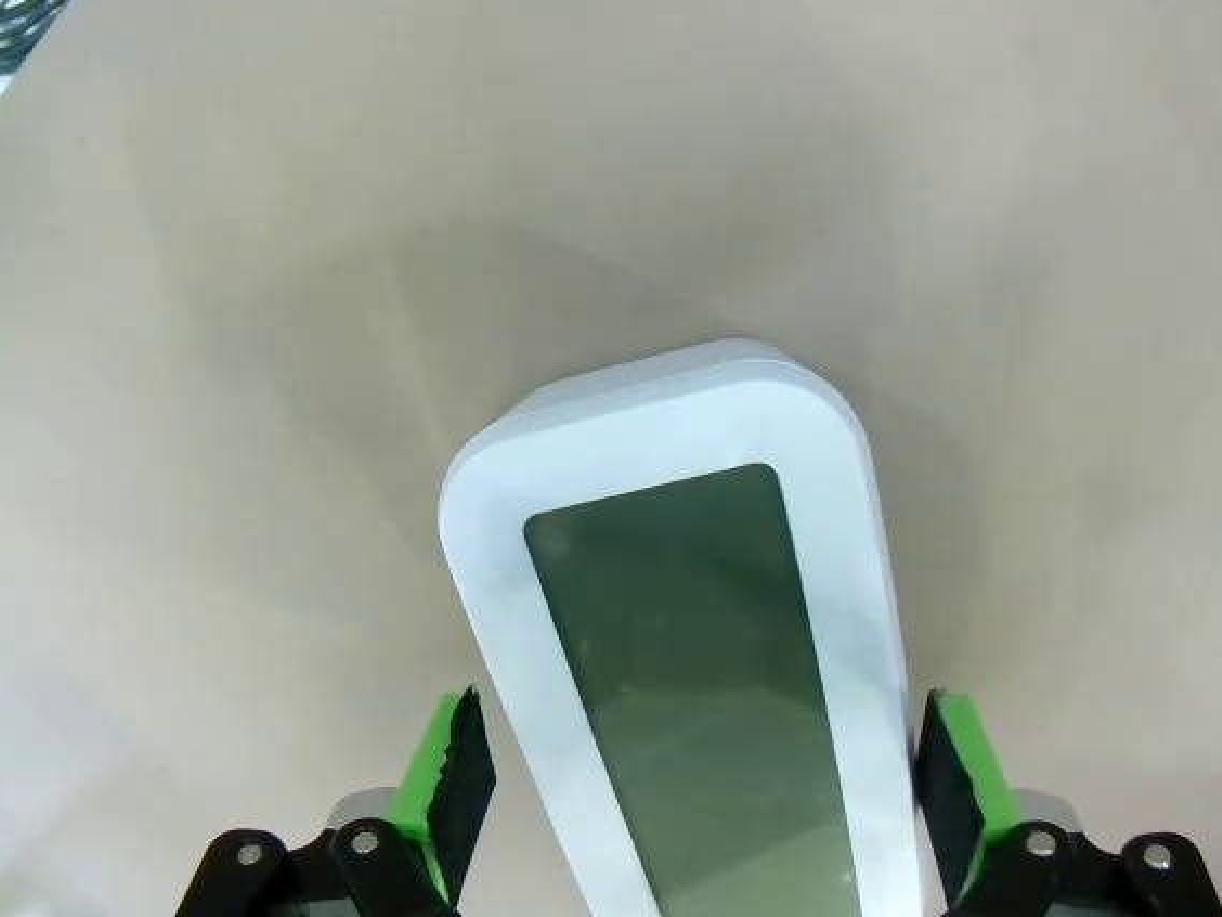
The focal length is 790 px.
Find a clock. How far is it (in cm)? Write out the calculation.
Location: (690, 664)
Opposite edges: (506, 710), (900, 637)
Apparent size = sqrt((900 - 506)^2 + (710 - 637)^2) = 401 px
True size ≈ 6.1 cm
Distance from the camera = focal length * true size / apparent size = 790 * 6.1 / 401 = 12.0 cm
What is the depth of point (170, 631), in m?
0.16
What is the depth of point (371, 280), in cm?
14.0
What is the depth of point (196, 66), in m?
0.13
